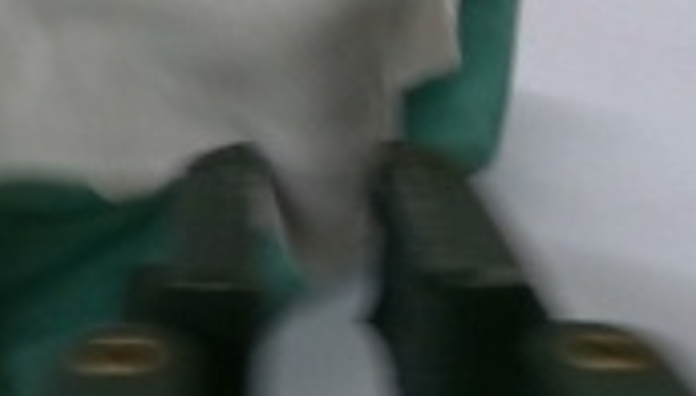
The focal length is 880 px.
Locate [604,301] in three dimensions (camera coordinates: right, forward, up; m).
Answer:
(0.051, 0.182, -0.021)

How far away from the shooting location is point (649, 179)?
20.1cm

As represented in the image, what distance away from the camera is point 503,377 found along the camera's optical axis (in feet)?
0.265

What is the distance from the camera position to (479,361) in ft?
0.262

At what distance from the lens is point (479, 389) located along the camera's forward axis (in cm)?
8.1

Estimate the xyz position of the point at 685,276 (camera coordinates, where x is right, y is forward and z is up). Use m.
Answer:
(0.067, 0.183, -0.016)

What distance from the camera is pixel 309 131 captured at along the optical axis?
0.396ft

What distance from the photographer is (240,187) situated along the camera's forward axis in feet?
0.334

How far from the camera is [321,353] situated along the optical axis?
0.185 m

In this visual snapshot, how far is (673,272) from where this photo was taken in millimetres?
184

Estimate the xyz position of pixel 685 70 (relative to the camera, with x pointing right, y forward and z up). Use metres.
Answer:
(0.081, 0.221, 0.031)

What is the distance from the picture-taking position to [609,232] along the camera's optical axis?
0.636ft
